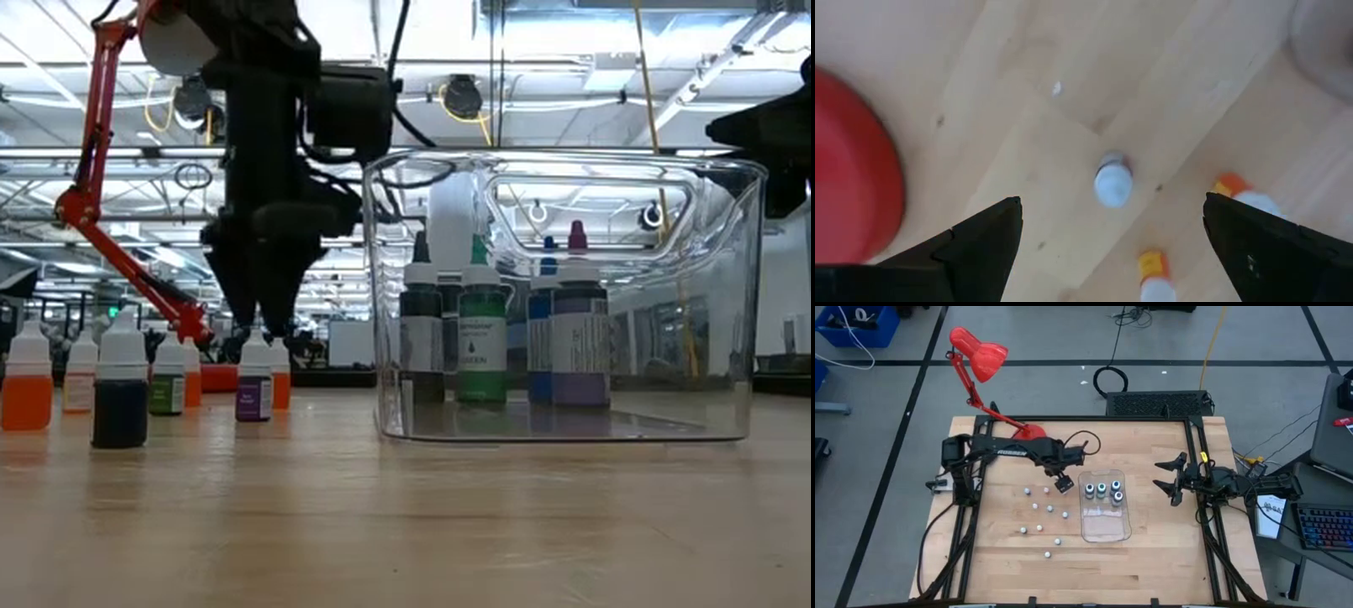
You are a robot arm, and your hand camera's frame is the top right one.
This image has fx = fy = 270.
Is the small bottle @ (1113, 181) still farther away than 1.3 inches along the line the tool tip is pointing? no
